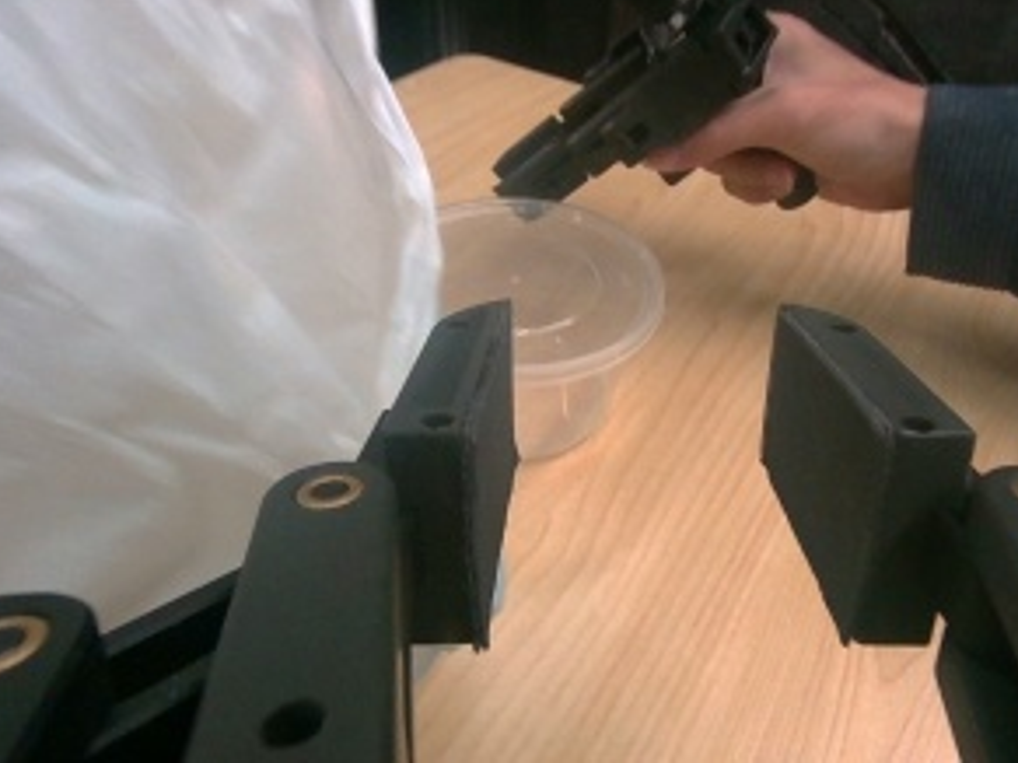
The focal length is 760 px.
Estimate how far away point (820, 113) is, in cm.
32.6
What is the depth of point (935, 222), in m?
0.337
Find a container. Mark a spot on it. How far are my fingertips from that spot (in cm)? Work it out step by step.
Where the fingertips would meet: pixel (638, 394), depth ≈ 11.4 cm
Container: pixel (540, 253), depth ≈ 32.7 cm
Forward = object depth - fingertip depth = 32.7 - 11.4 = 21.3 cm
Right of the fingertips ≈ -2.4 cm
Down from the fingertips ≈ -4.6 cm
Distance = √(forward² + right² + down²) = √(21.3² + (-2.4)² + (-4.6)²) = 21.9 cm
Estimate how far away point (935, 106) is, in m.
0.324
